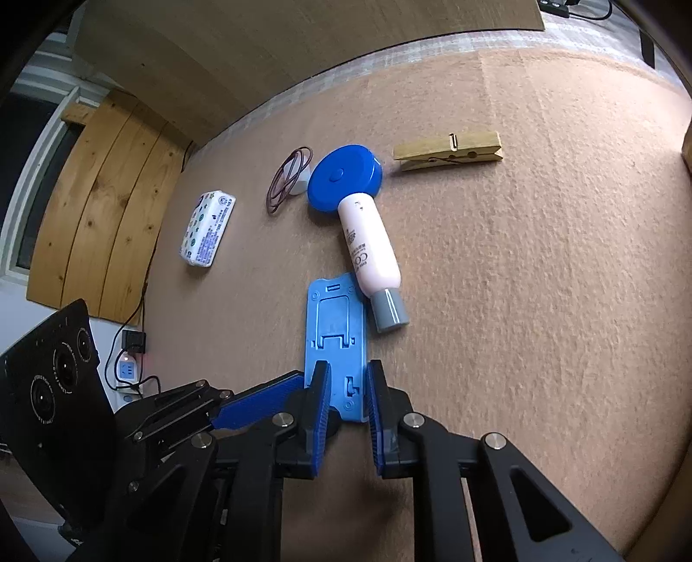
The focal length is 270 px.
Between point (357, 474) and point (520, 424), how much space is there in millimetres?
87

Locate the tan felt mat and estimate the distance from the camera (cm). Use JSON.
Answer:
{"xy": [541, 260], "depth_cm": 9.3}

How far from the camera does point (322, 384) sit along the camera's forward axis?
0.10m

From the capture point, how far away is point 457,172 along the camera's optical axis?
0.398ft

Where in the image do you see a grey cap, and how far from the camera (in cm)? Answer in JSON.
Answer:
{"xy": [389, 310], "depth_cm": 11.6}

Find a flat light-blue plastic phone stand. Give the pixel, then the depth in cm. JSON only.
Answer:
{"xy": [335, 337], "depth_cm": 13.6}

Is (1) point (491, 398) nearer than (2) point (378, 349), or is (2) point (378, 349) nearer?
(1) point (491, 398)

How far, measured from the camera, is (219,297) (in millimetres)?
225

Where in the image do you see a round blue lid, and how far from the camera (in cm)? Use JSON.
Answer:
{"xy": [344, 177], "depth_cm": 14.6}

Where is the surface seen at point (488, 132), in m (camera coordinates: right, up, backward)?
(0.071, 0.084, -0.101)

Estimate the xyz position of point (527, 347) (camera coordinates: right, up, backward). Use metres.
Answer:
(0.075, -0.020, -0.091)

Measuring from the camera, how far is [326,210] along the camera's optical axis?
15.1 cm

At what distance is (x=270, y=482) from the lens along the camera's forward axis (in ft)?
0.18

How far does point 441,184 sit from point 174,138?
1.895 ft

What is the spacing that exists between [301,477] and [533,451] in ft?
0.31

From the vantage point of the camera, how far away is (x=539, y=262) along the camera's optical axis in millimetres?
93

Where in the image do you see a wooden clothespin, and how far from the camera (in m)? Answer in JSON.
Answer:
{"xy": [450, 151], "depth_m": 0.115}

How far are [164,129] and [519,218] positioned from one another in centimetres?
63.2

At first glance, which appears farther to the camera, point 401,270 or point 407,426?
point 401,270

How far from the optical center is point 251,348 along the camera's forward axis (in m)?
0.19

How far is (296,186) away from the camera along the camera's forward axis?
0.18m

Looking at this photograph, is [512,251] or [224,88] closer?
[512,251]
